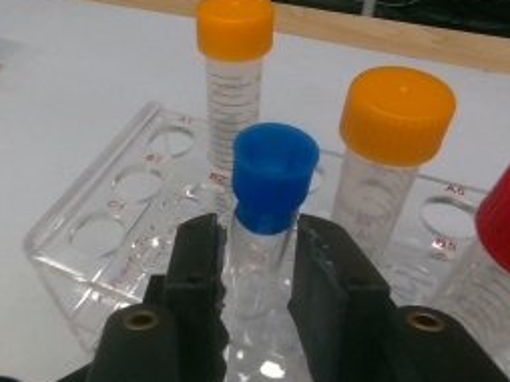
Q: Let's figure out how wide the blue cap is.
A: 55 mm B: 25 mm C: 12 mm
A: C
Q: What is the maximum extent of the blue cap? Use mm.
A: 18 mm
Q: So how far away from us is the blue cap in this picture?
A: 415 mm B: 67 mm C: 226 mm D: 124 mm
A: B
